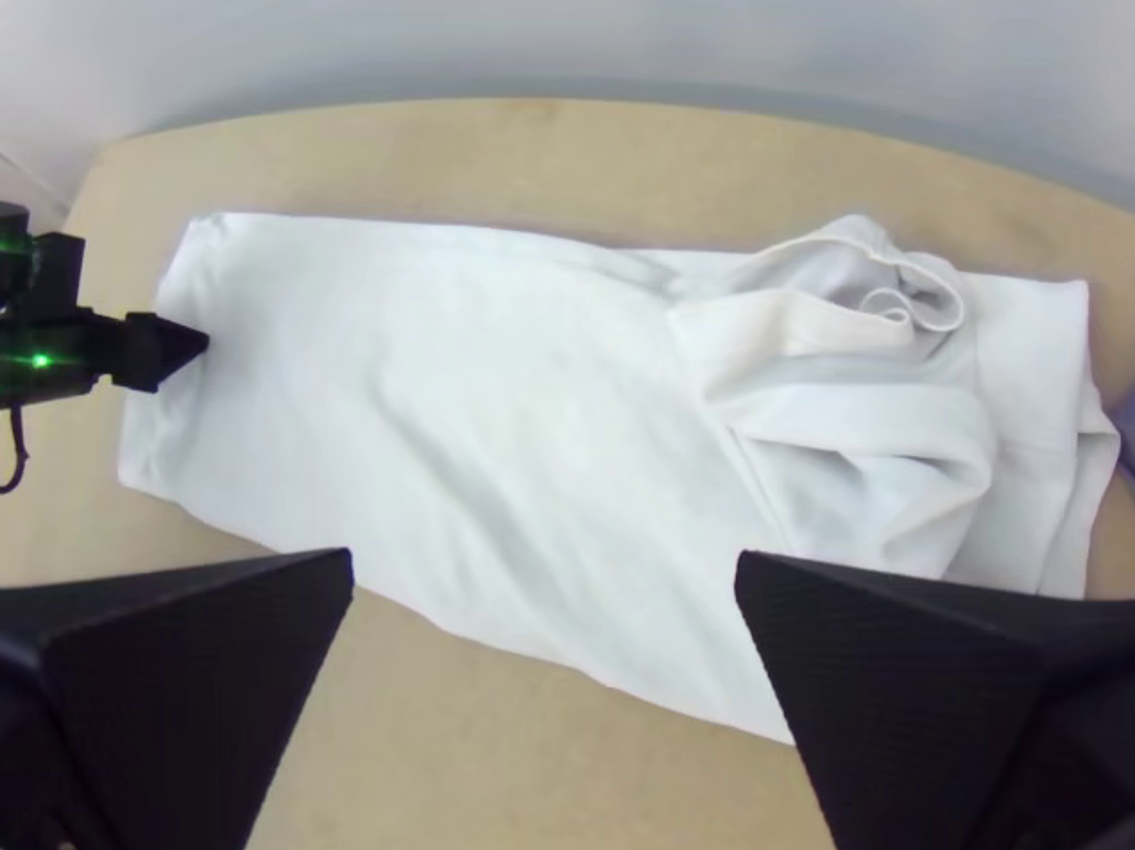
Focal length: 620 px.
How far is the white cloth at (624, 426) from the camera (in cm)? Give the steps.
True size ≈ 20.9 cm
Opposite edges: (557, 662), (675, 252)
Apparent size = √((675 - 557)² + (662 - 252)²) = 427 px
Distance from the camera = focal length × true size / apparent size = 620 × 20.9 / 427 = 30.3 cm
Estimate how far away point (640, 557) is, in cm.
27.2
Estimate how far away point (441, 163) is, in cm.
36.6
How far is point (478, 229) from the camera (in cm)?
34.0
